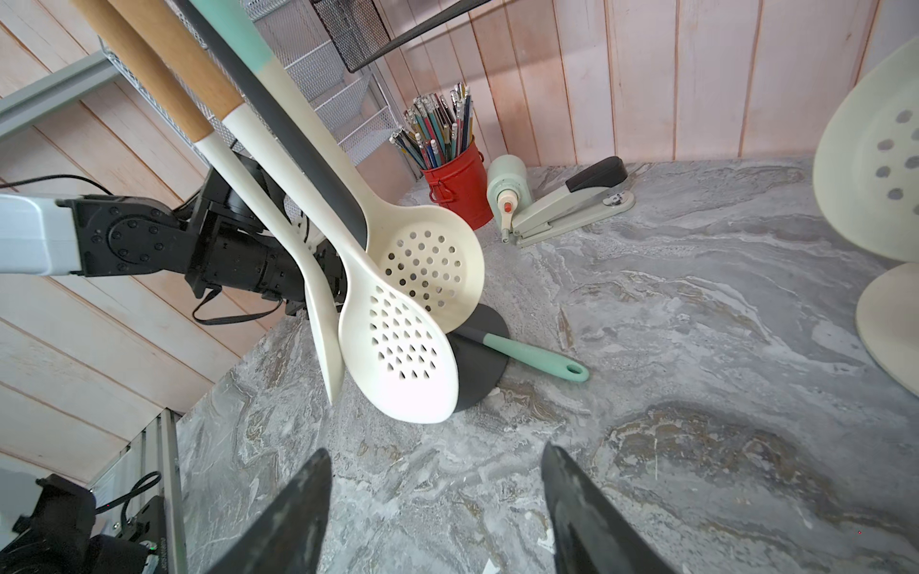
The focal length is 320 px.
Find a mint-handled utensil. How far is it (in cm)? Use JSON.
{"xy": [553, 363], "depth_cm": 30.2}
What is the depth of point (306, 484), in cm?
7.8
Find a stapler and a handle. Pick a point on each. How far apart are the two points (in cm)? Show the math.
Stapler: at (585, 200), depth ≈ 40.3 cm
Handle: at (196, 66), depth ≈ 16.0 cm
Difference in the image plane ≈ 30.4 cm
Depth difference = 40.3 − 16.0 = 24.3 cm
Total distance = √(difference in the image plane² + depth difference²) = √(30.4² + 24.3²) = 38.9 cm
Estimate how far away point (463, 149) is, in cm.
47.3
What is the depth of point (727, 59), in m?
0.36
